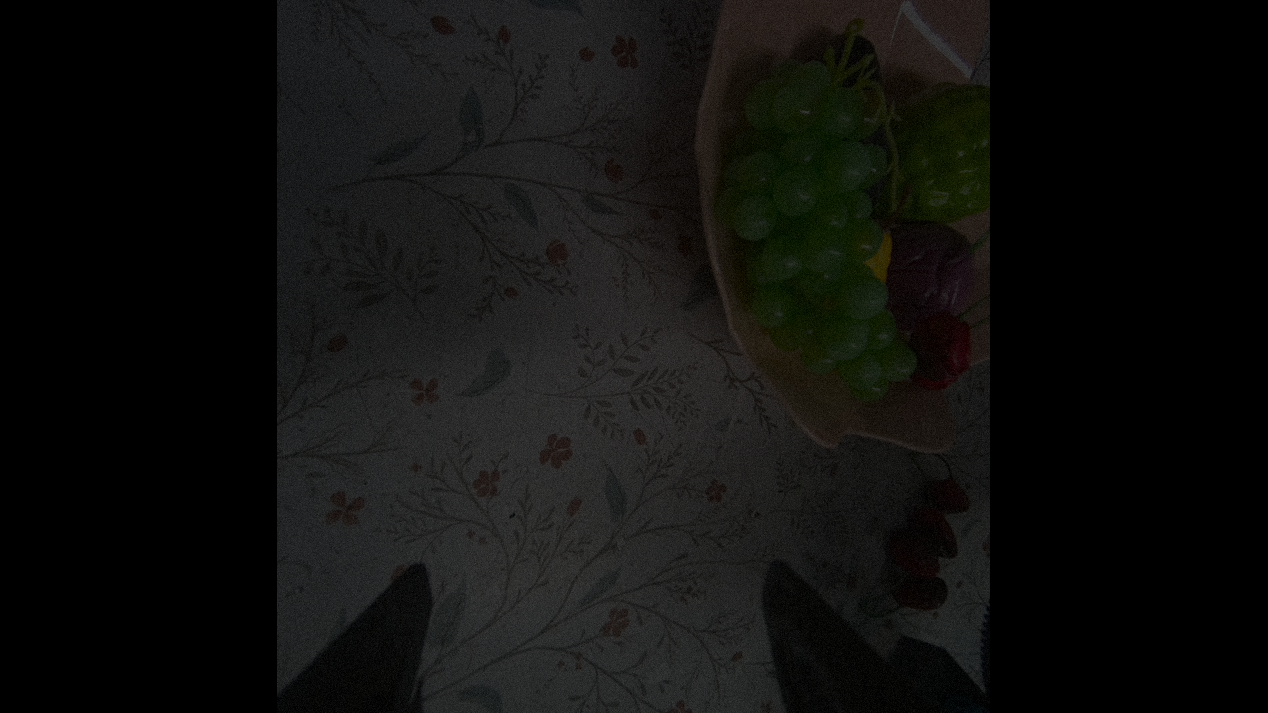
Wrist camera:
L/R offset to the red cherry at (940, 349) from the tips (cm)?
right 17.2
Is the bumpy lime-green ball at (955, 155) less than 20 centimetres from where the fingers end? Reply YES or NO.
NO
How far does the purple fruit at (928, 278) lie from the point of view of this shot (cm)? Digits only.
21.6
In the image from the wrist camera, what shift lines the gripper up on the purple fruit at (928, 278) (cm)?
right 18.4 / up 2.6
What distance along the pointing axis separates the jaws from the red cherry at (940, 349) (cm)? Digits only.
11.3
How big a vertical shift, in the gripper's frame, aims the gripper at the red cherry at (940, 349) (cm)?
up 0.3
